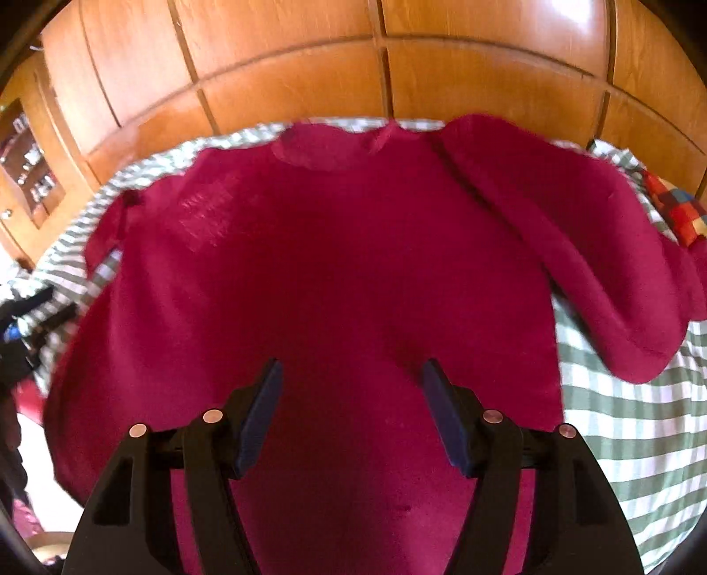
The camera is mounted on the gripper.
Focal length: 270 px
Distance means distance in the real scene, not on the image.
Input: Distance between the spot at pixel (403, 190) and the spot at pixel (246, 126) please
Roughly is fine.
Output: about 46 cm
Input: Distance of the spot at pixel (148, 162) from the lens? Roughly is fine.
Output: about 47 cm
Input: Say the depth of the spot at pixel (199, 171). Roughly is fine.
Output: about 31 cm
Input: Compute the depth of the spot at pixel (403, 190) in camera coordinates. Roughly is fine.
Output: about 22 cm
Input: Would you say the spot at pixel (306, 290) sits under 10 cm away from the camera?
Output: nope
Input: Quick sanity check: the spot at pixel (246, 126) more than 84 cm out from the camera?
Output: nope
